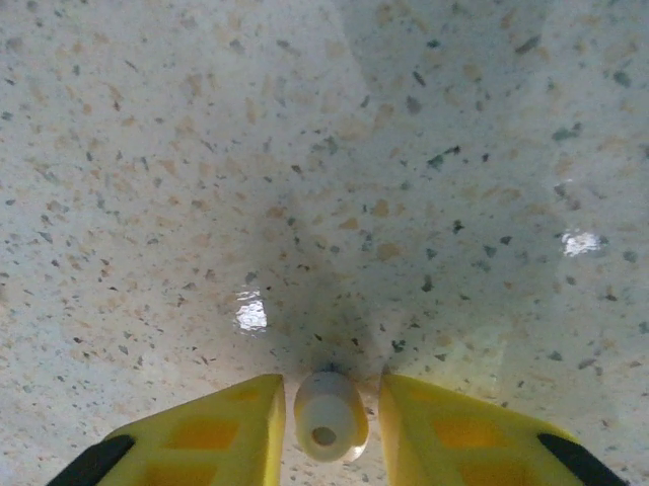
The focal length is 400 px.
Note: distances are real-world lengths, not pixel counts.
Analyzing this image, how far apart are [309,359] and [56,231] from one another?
65 millimetres

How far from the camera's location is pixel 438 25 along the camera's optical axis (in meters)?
0.055

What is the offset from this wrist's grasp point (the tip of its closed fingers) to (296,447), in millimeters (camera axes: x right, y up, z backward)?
(-9, -21, -16)

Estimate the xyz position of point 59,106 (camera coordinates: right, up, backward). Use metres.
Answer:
(-0.050, 0.026, -0.074)

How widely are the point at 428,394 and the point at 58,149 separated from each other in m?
0.088

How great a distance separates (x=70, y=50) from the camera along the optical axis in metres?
0.068

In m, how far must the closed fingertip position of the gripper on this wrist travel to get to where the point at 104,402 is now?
0.073

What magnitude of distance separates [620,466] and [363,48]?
10.1cm

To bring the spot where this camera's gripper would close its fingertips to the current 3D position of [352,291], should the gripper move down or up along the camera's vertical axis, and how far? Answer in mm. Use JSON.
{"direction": "up", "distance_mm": 26}

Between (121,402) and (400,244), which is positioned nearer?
(400,244)

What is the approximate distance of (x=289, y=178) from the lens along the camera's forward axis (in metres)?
0.070

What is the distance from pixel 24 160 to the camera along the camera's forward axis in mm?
81

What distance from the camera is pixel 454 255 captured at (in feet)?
0.232

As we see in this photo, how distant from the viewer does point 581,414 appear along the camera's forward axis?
3.20 inches

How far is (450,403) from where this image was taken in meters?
0.073

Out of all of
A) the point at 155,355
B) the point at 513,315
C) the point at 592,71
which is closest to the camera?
the point at 592,71

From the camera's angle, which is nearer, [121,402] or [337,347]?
[337,347]

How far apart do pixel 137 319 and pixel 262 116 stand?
6.2 cm

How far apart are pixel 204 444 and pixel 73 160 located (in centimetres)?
6.1

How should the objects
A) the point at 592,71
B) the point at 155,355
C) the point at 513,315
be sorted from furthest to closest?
the point at 155,355 > the point at 513,315 > the point at 592,71

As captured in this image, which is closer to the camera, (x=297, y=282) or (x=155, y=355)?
(x=297, y=282)

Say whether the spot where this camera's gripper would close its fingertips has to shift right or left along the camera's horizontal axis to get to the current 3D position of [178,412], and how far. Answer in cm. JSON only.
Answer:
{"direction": "left", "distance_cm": 2.8}

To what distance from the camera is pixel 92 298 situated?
0.097 m

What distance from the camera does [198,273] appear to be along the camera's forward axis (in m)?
0.086

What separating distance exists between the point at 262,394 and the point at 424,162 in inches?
2.11

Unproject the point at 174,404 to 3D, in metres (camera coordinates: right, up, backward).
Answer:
(-0.042, -0.044, -0.111)

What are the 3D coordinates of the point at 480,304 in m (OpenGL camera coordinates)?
(0.029, -0.011, -0.074)
